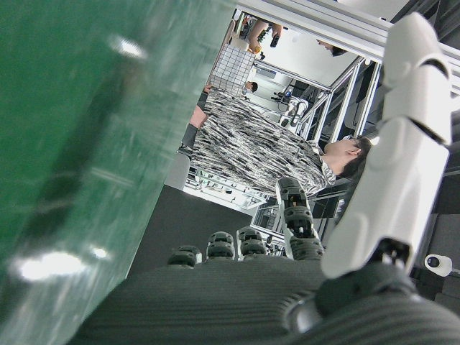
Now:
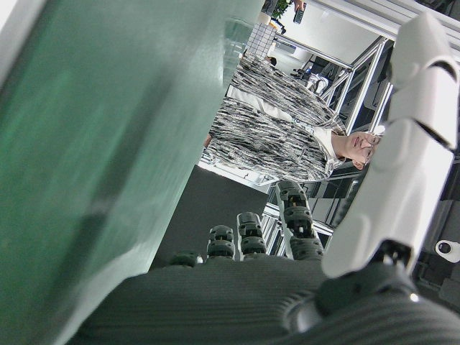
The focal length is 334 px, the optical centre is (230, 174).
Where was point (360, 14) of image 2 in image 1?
[330, 33]
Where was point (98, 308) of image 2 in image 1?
on the gripper
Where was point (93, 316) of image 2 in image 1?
on the gripper
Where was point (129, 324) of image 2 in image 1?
on the gripper
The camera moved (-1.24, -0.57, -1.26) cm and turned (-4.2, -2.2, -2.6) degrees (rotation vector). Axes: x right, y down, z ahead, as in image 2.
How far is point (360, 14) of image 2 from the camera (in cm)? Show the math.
Same point in image 1: (330, 33)
Lens distortion: small
With the camera's turn undone = (330, 33) rotated by (4.2, 2.2, 2.6) degrees = (355, 6)
Disparity in y = 6 − 14 = -8 px, too small to triangulate
Depth ≈ 54.2 cm
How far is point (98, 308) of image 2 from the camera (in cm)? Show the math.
Same point in image 1: it moves with the camera, so can't triangulate
Depth ≈ 8.8 cm
